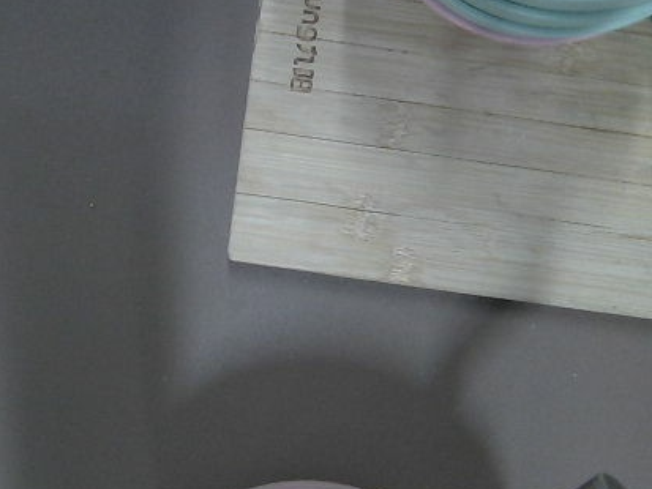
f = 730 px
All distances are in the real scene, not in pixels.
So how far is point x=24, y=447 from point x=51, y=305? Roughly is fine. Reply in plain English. About 8 centimetres.
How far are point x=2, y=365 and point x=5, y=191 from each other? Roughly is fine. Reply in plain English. Estimated: 9 centimetres.
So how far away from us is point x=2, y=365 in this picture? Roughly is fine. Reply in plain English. It's roughly 37 centimetres from the lens.
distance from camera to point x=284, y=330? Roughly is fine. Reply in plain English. Maybe 37 centimetres.
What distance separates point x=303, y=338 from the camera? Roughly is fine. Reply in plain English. Estimated at 37 centimetres.
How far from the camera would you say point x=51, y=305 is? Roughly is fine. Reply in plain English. Around 36 centimetres.
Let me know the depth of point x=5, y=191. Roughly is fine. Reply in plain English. 35 centimetres or so.
